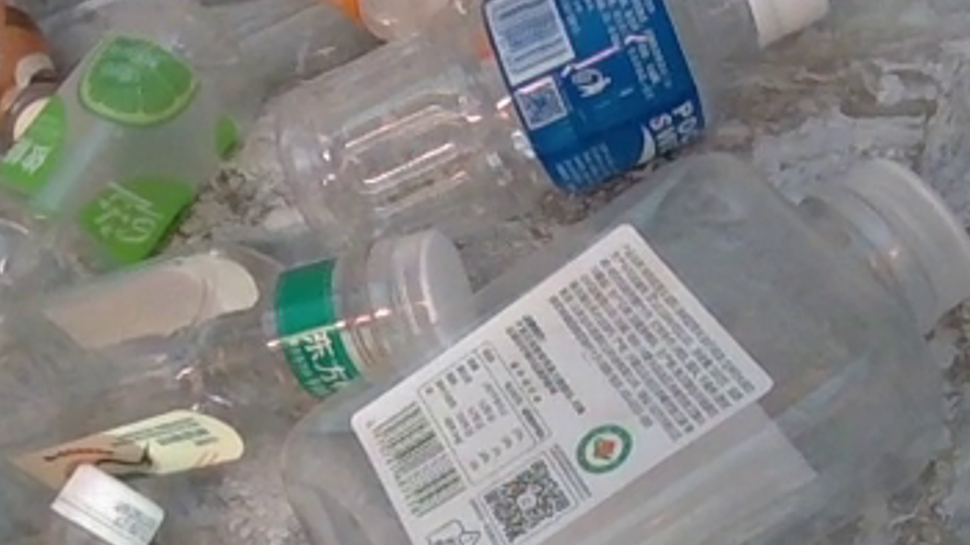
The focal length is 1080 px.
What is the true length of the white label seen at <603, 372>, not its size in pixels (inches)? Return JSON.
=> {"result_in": 3.3}
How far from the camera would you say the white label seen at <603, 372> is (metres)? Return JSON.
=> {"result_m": 0.247}
